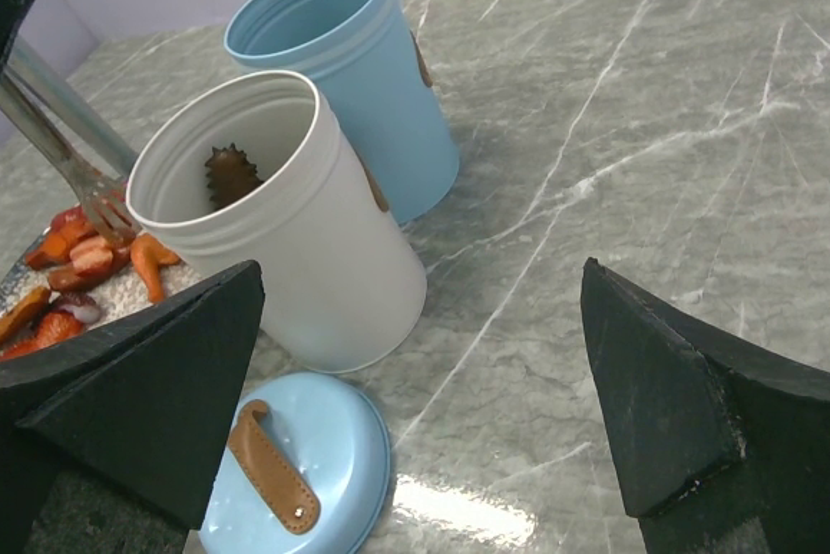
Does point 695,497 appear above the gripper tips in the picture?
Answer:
No
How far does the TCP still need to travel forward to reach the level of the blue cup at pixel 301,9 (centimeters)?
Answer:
26.9 centimeters
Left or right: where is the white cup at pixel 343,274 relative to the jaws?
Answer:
Left
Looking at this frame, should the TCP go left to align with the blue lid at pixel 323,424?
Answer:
Yes
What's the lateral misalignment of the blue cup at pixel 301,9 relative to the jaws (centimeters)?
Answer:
9.0 centimeters to the left
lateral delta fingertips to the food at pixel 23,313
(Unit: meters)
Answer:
0.315 meters to the left
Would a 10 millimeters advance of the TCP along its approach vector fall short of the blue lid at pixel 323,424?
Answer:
Yes
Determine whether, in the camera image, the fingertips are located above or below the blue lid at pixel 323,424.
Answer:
Above
